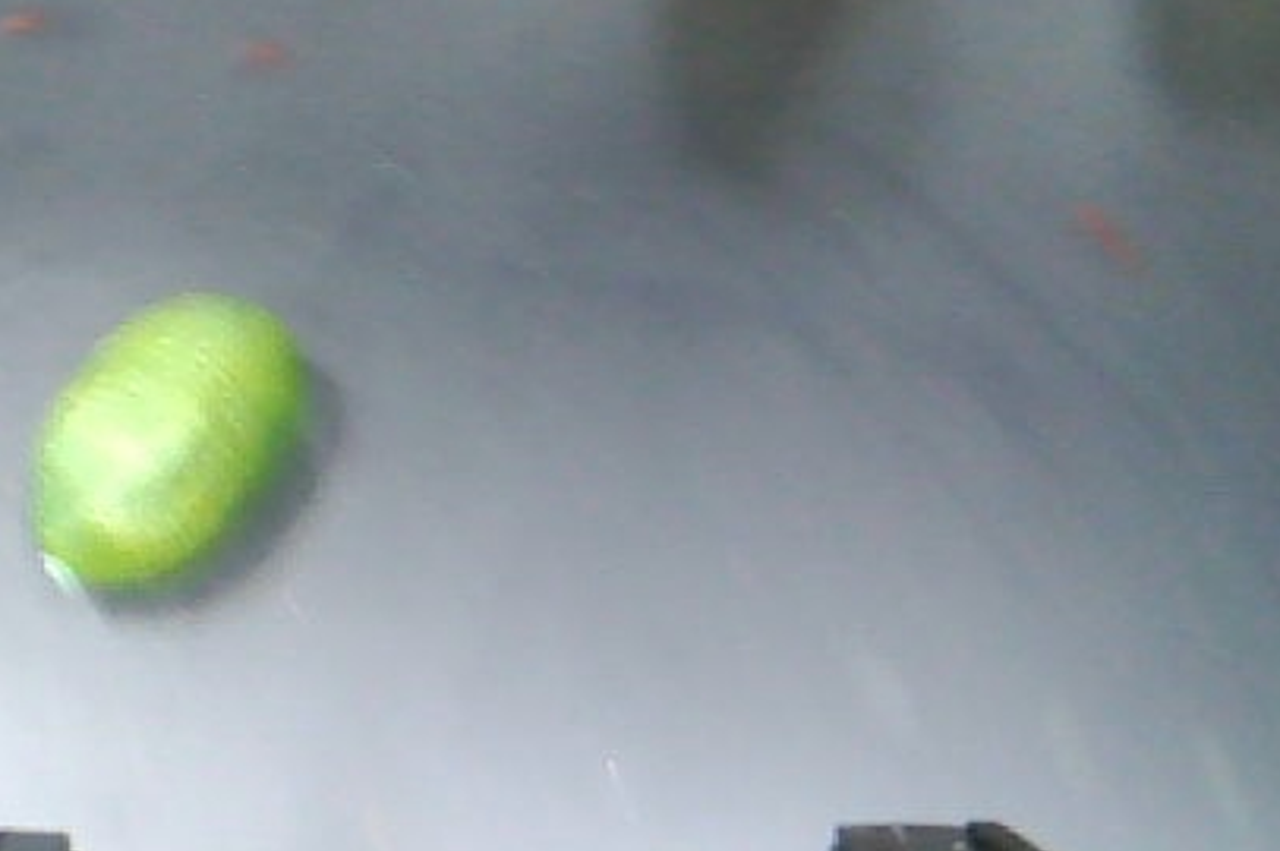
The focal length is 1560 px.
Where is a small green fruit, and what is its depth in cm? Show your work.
Position in the image: (174, 436)
Edges: (60, 577), (266, 314)
Span in the image = √((266 − 60)² + (577 − 314)²) = 334 px
Physical span ≈ 8.2 cm
Depth = focal length × physical span ÷ span in the image = 1560 × 8.2 ÷ 334 = 38.3 cm
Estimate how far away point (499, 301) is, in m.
0.436
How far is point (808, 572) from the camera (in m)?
0.408
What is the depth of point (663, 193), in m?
0.450
